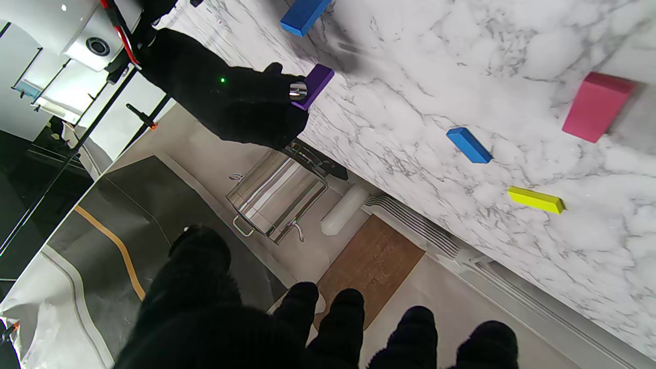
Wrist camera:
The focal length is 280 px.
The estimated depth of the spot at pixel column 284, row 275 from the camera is 74.7 cm.
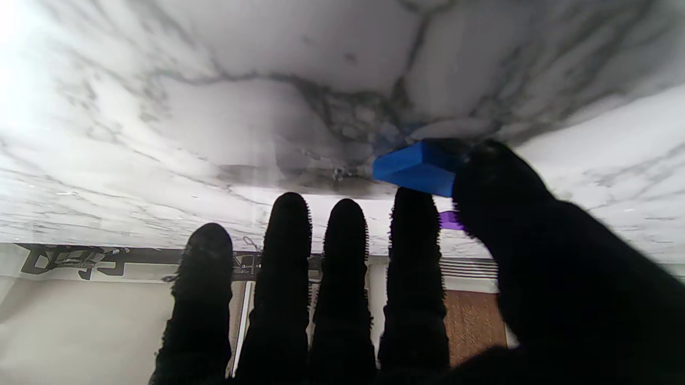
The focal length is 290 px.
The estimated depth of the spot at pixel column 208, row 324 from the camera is 10.8 cm.
